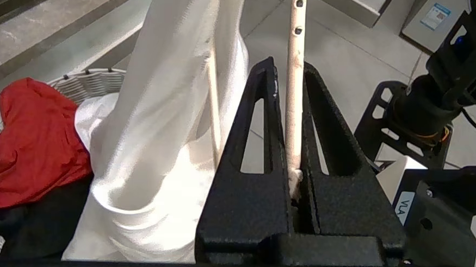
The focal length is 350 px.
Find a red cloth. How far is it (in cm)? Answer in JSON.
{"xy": [30, 158], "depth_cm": 54.4}
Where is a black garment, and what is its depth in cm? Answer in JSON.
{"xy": [37, 224], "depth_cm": 52.0}
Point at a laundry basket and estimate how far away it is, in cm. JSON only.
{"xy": [88, 83], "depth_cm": 69.6}
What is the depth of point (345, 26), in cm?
145.6
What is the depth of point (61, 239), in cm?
51.4
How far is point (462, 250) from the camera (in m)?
0.237
